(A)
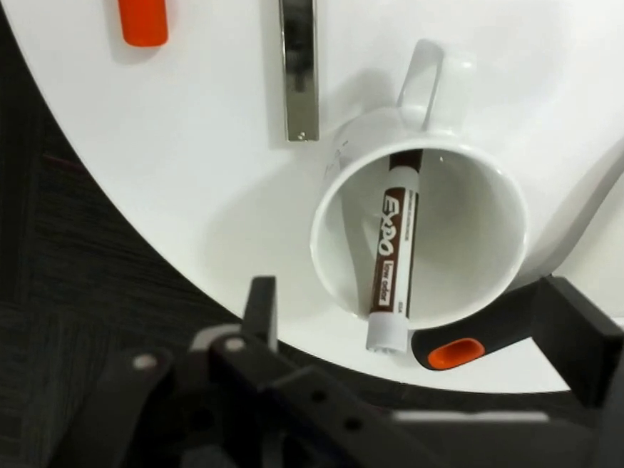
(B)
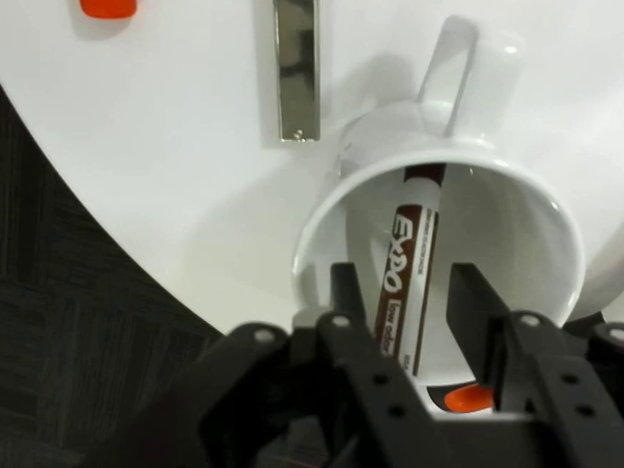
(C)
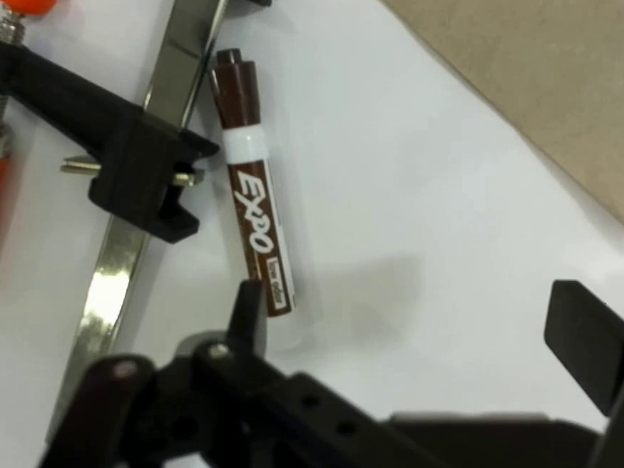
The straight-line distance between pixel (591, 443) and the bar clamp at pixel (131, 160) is 16.3cm.
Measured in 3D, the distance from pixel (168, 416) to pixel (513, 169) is 14.7cm.
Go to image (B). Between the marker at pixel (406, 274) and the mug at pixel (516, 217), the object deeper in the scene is the mug.
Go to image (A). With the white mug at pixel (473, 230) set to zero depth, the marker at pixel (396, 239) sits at -4.1cm.
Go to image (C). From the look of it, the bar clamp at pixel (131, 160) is 18.8cm from the camera.
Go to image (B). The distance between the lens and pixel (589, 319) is 27.4cm.
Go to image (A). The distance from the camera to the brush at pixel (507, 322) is 33.0cm.
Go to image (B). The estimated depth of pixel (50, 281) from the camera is 123.2cm.
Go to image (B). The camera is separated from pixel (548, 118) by 23.2cm.
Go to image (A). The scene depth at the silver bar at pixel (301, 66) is 25.7cm.
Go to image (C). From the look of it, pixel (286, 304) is 20.8cm from the camera.
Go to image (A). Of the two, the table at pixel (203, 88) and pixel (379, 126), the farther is the table at pixel (203, 88).
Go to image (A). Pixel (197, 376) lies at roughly 11.3cm from the camera.
